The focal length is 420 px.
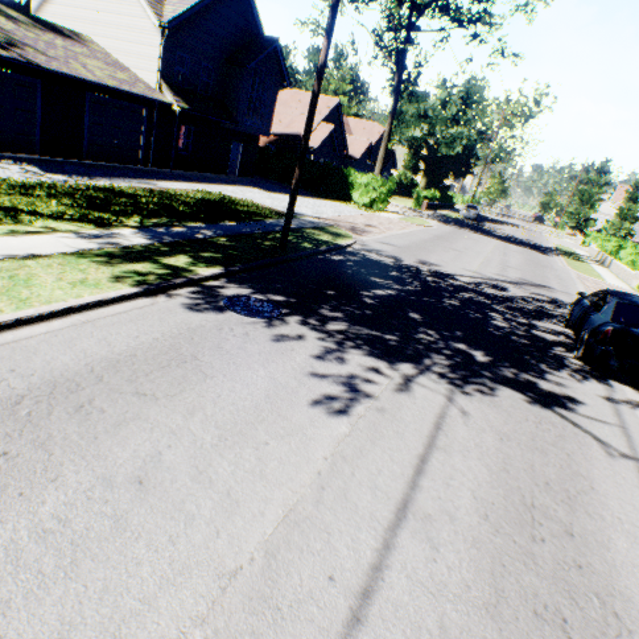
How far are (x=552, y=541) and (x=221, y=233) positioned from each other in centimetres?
1094

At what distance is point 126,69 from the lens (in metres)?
21.4

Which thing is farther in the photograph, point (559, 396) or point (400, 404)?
point (559, 396)

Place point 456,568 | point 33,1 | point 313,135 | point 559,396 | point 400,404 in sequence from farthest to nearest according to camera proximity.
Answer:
1. point 313,135
2. point 33,1
3. point 559,396
4. point 400,404
5. point 456,568

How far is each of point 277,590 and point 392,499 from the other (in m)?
1.56

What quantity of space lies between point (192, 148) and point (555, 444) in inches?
992

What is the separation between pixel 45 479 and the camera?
11.7 feet

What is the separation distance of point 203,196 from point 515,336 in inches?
549

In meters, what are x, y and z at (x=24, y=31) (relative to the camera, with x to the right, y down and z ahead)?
(-12.48, -12.21, 17.35)

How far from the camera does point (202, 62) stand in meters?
23.4

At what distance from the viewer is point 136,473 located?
384cm

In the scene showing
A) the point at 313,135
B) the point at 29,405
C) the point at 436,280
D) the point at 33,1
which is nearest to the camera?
the point at 29,405

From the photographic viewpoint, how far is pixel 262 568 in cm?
332

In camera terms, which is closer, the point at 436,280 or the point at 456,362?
the point at 456,362

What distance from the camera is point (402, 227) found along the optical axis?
25.0 meters

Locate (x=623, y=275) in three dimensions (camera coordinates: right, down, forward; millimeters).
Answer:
(19374, -2853, 26948)

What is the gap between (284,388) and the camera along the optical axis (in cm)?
573

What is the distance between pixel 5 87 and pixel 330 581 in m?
20.5

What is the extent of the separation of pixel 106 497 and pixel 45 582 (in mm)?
752

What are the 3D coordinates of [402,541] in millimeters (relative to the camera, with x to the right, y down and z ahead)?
(742, 1996, 3881)

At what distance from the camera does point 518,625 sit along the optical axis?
3.42 meters

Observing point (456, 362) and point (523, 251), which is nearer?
point (456, 362)

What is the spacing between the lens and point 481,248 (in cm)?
2493
